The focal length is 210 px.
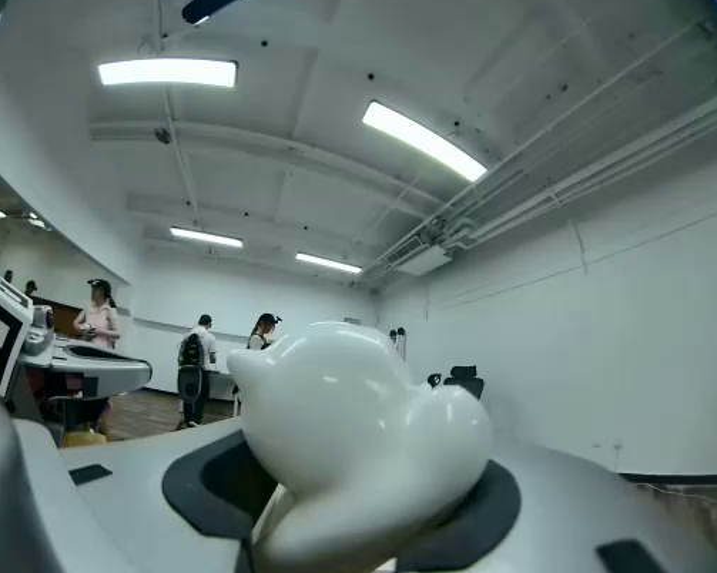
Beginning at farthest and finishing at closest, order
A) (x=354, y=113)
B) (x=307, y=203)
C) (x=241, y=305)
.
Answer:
1. (x=241, y=305)
2. (x=307, y=203)
3. (x=354, y=113)

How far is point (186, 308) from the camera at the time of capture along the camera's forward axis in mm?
3680

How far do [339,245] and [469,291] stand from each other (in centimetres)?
253.6

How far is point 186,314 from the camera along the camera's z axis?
3.651 meters

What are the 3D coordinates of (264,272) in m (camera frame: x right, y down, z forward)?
(-2.160, -0.333, 4.712)

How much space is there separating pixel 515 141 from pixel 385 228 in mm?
2419

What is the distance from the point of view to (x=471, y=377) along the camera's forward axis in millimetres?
2407

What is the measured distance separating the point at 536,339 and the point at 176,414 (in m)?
5.062

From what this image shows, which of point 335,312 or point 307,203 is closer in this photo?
point 307,203

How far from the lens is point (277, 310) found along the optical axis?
461.6 centimetres

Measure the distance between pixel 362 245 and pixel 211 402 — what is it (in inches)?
172.96

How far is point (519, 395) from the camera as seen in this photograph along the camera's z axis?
2.144 m

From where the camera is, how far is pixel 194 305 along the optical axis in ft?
12.431

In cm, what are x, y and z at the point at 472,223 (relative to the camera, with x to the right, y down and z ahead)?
(161.1, -90.7, 285.9)

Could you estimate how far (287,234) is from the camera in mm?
3923

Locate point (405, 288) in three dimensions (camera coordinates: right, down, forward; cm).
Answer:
(106.9, 4.4, 487.1)

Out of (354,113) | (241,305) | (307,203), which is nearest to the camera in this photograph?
(354,113)

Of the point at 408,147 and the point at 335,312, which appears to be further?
the point at 335,312

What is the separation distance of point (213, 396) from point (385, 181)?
493.1 cm

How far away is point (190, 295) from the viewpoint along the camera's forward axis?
3792 millimetres

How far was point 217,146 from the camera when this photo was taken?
2.063 meters

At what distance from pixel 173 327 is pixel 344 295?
3.970 metres

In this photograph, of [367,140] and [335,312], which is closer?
[367,140]
